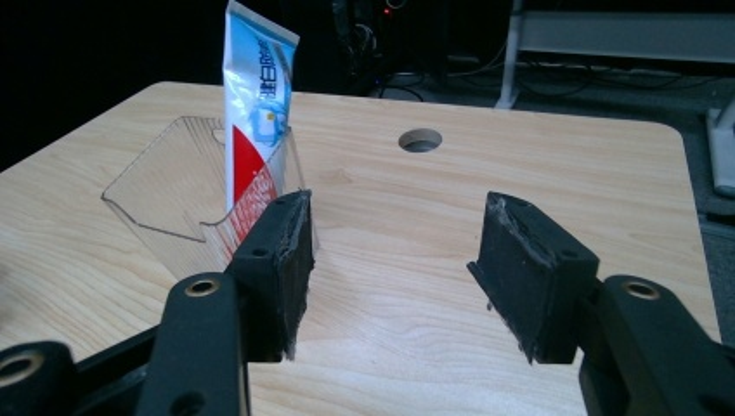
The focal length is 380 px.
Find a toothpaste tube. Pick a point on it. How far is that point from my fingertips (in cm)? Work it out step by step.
Where the fingertips would meet: at (396, 229), depth: about 11.2 cm
Toothpaste tube: at (260, 44), depth: about 24.0 cm
Ahead = object depth - fingertip depth = 24.0 - 11.2 = 12.8 cm
Right of the fingertips: about -7.7 cm
Down from the fingertips: about -11.1 cm
Straight-line distance = sqrt(ahead^2 + right^2 + down^2) = sqrt(12.8^2 + (-7.7)^2 + (-11.1)^2) = 18.6 cm
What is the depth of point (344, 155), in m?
0.428
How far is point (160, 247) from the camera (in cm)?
26.9
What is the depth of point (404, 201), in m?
0.357
